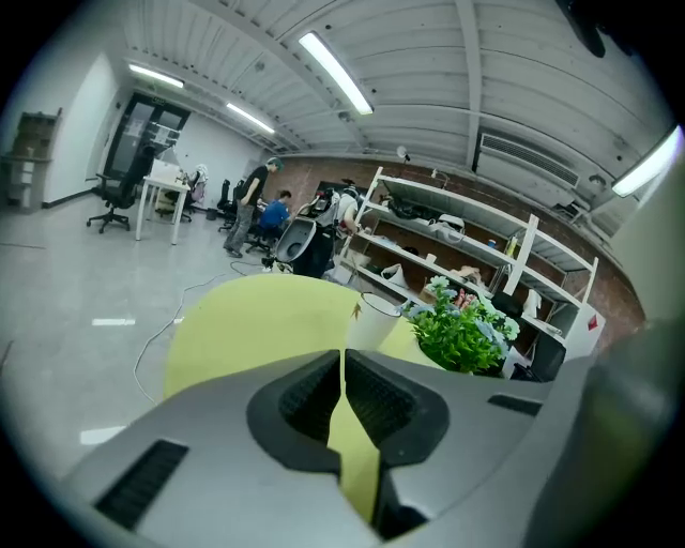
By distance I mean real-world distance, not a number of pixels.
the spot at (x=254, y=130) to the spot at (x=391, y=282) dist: 5.89 metres
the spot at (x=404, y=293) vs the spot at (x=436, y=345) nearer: the spot at (x=436, y=345)
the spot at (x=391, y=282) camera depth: 2.09 metres
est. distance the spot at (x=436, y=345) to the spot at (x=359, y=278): 2.81 metres
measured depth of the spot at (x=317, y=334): 0.31 metres
